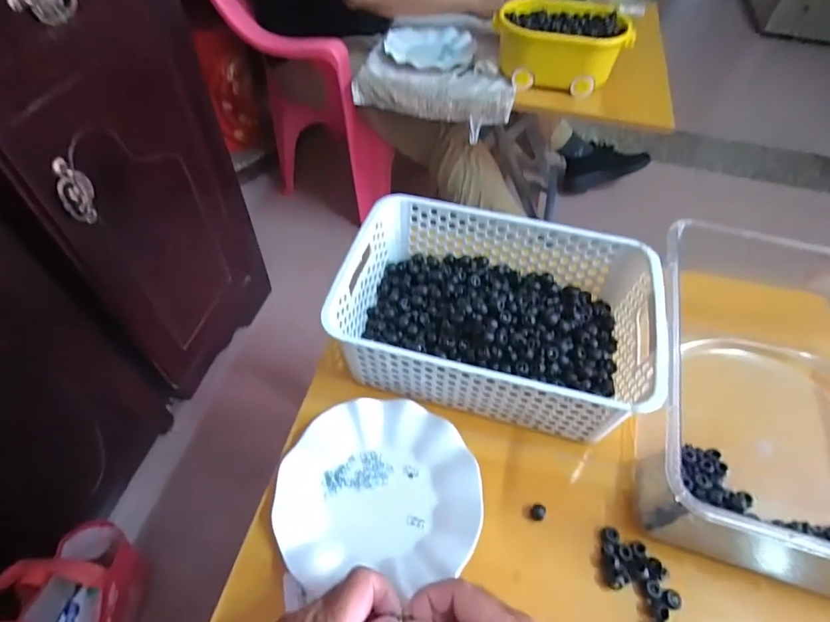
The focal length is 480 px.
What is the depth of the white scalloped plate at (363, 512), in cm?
44.5
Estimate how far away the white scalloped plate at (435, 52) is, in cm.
97.3
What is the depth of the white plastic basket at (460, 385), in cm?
51.6
